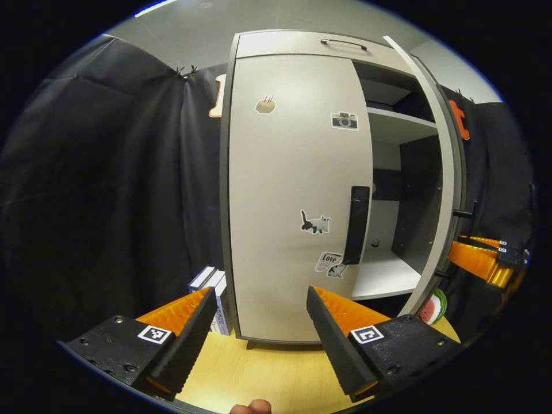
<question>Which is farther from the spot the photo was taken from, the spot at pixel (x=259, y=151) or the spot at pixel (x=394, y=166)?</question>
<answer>spot at pixel (x=394, y=166)</answer>
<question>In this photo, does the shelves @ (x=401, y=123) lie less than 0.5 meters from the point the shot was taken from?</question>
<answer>Yes.</answer>
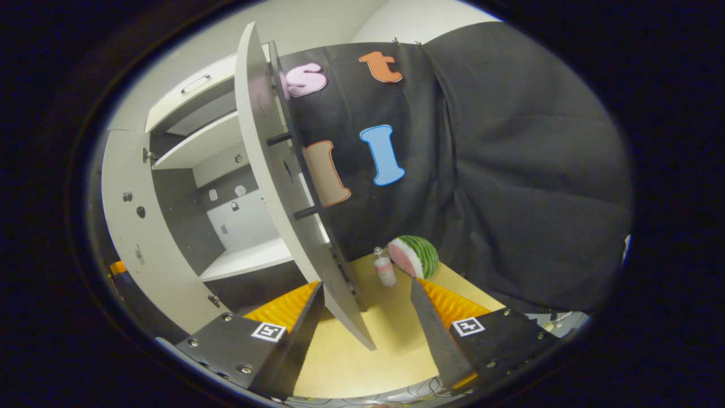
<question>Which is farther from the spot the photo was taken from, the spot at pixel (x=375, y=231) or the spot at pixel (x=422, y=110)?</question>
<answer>spot at pixel (x=375, y=231)</answer>
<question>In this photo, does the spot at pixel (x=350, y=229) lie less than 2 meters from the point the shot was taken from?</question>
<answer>Yes.</answer>
